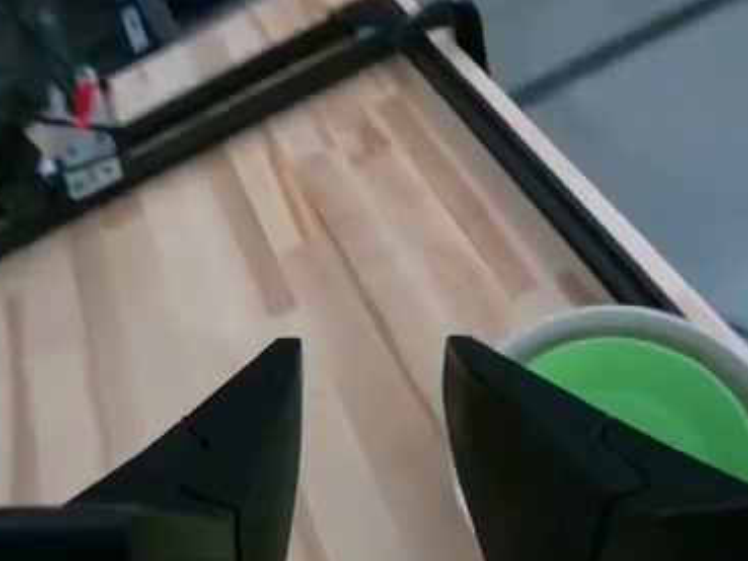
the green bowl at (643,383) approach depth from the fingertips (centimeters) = 20.4
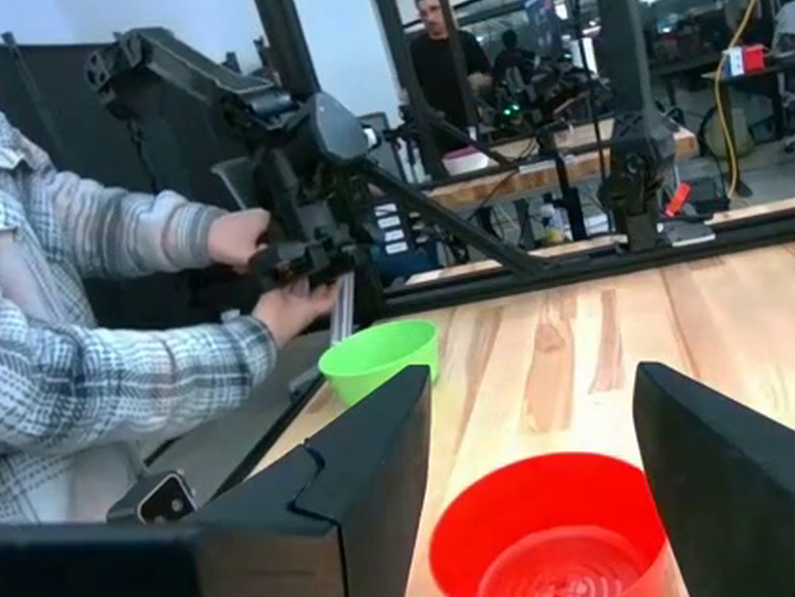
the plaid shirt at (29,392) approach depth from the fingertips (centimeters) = 26.6
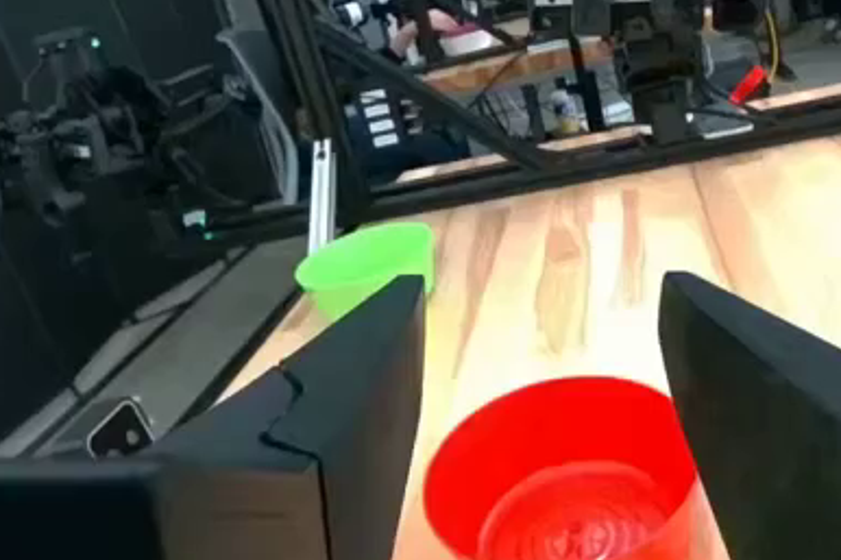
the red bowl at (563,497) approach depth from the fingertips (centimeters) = 17.5
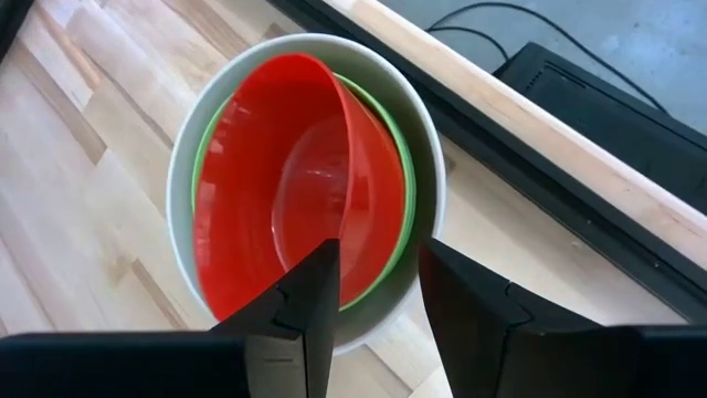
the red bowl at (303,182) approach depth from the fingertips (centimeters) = 8.5
